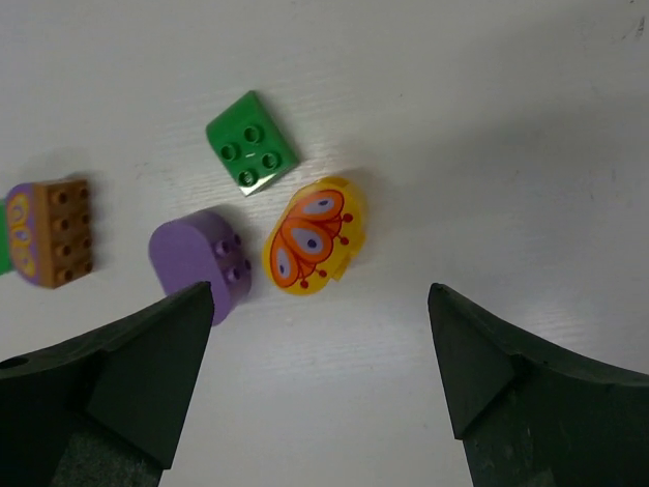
(1) Can you tell how far point (331,409) is from the camera?
Solution: 264 millimetres
(2) What's the distance from my viewpoint to point (333,106)?
Solution: 217 millimetres
(3) Camera-to-point (479,63) range?
Solution: 198 millimetres
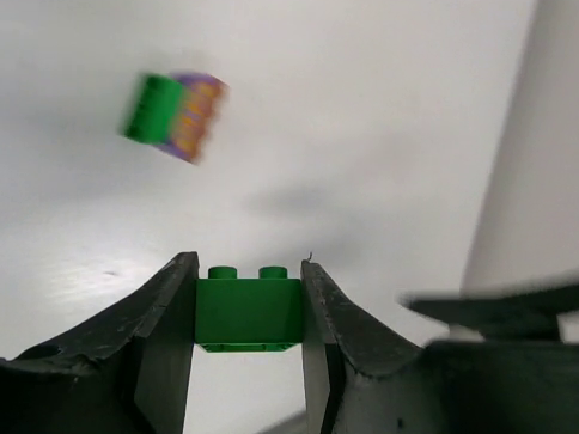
(4) Can you tell how far point (528,43) is from the camera?
Solution: 764 millimetres
(5) What's the distance from my viewpoint to point (48,336)?
Solution: 331 millimetres
(6) Camera-to-point (276,244) range?
Solution: 477 millimetres
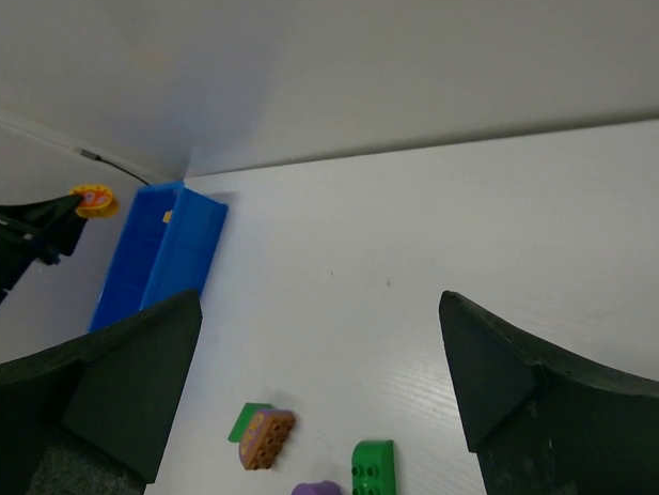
(7) Can you tell how far point (260,59) is from the camera?
Solution: 365 millimetres
(8) What's the distance from my viewpoint to point (223,53)?
Solution: 370 millimetres
(9) Camera-to-point (636,61) range?
Solution: 253 millimetres
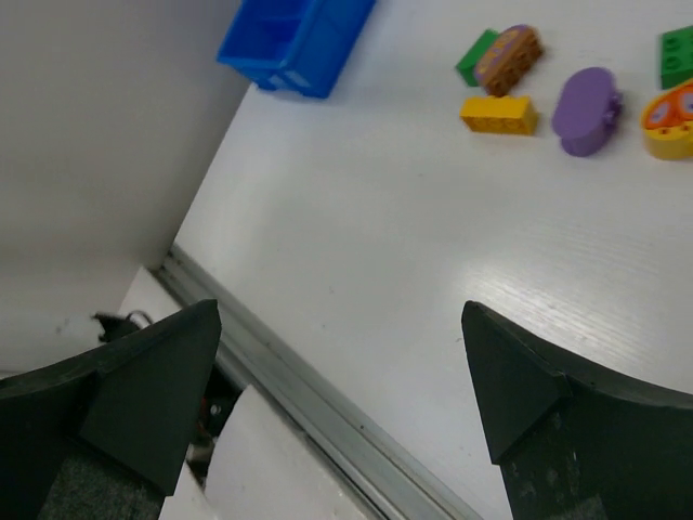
(10) Can you tell how far point (199,436) is from the camera?
Solution: 538 millimetres
(11) What's the distance from my viewpoint to point (407,290)?
Solution: 420 millimetres
(12) Camera-to-point (453,327) range?
Solution: 380 millimetres
